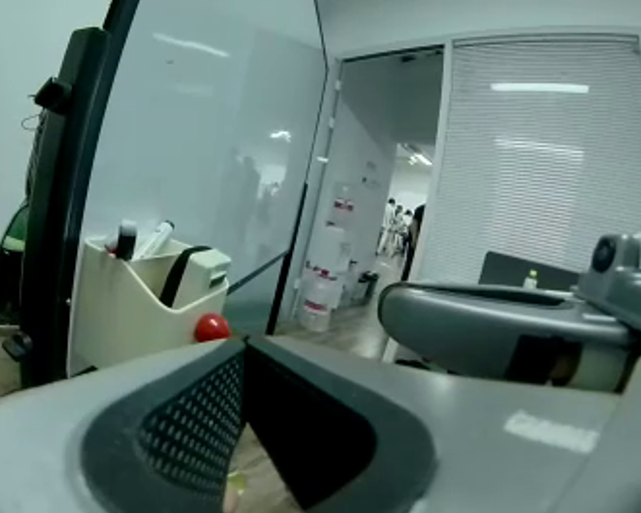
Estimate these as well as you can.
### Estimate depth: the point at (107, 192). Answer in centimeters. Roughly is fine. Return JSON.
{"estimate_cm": 20}

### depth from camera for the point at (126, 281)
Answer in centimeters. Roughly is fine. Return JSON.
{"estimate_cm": 18}

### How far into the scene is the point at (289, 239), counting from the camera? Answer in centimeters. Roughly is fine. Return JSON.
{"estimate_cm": 128}

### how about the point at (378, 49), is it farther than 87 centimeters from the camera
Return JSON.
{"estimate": true}

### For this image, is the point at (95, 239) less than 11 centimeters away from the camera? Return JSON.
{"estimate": false}

